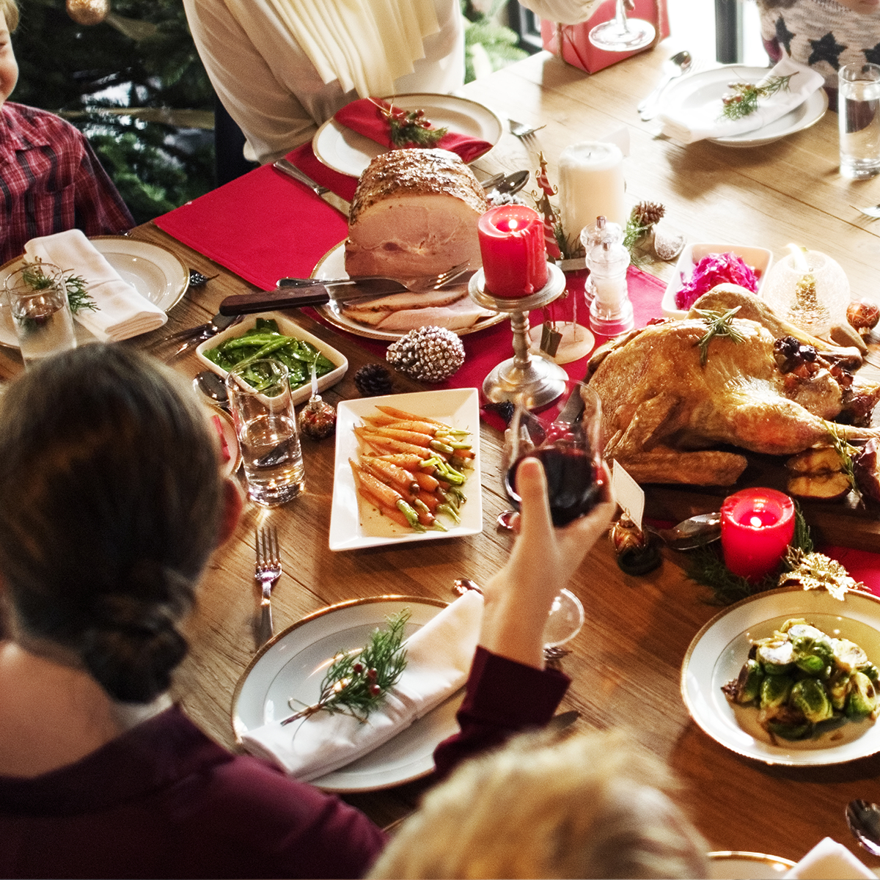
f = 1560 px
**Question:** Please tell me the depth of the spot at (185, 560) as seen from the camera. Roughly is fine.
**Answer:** 114 centimeters

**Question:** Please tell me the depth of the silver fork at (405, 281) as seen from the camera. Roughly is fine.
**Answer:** 191 centimeters

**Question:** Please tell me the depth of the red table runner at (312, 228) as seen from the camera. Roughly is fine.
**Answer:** 209 centimeters

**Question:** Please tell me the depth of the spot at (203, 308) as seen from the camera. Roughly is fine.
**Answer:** 197 centimeters

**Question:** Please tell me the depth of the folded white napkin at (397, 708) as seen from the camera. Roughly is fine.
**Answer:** 137 centimeters

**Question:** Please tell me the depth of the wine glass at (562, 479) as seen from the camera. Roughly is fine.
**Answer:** 136 centimeters

